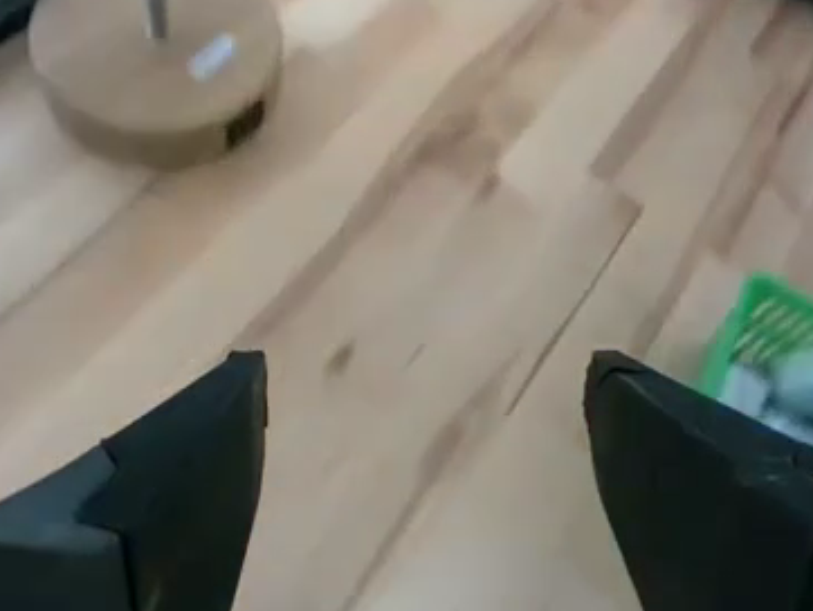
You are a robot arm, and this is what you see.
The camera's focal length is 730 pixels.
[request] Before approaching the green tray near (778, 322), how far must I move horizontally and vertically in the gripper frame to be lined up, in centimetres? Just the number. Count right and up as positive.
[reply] (20.3, -10.6)
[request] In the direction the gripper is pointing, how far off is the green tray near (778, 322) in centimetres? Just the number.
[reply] 24.3
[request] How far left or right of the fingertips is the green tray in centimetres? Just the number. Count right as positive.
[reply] 20.3
